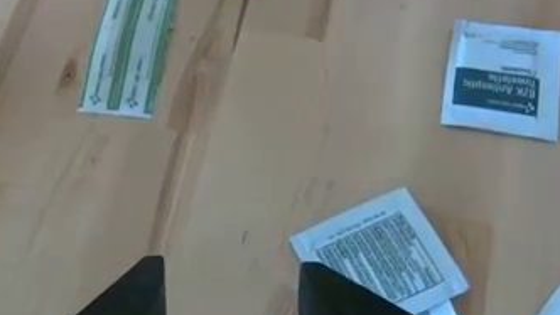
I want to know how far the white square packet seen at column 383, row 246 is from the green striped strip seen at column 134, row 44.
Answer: Close to 16.2 centimetres.
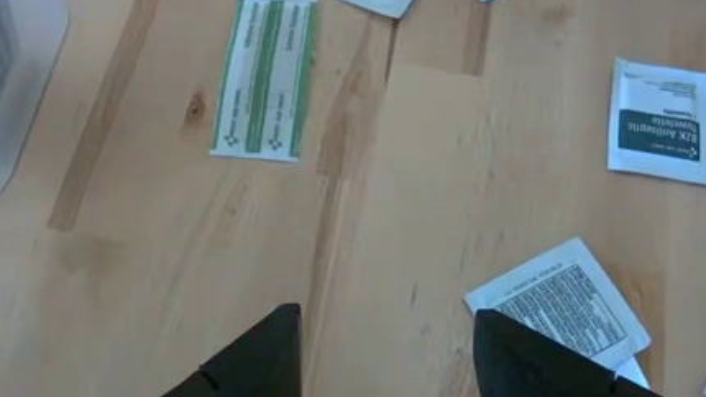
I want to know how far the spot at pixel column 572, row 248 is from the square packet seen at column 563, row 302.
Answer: Close to 2.4 centimetres.
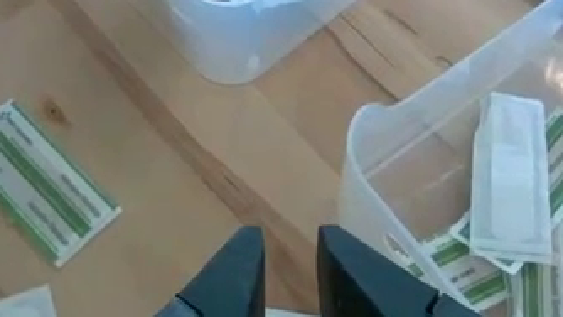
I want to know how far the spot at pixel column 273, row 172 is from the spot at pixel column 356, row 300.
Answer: Close to 19.6 centimetres.
